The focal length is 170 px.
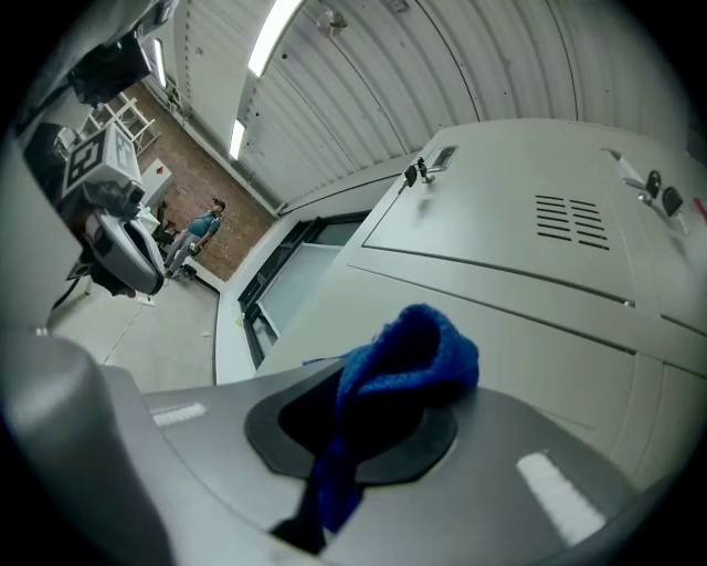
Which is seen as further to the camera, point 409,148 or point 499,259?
point 409,148

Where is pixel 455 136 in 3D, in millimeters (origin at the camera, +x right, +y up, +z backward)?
(209, 303, -256)

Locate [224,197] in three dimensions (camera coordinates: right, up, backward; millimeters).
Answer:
(-3098, 1932, -3065)

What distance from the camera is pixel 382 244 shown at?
0.597ft

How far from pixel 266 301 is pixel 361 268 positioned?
8.269ft

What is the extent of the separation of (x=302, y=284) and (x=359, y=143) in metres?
1.76

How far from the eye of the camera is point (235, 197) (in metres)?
3.23

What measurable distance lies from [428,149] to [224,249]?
4.47 m

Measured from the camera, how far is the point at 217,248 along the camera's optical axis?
318.8cm

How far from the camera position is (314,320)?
0.564 ft

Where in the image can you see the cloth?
[411,356]

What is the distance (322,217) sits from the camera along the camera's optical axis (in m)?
2.88

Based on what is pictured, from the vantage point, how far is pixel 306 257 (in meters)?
2.38

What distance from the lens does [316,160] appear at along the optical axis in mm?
2079

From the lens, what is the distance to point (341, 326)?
147 mm

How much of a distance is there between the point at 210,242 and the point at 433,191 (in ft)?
15.05

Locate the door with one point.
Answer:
(529,342)

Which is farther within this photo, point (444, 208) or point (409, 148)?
point (409, 148)
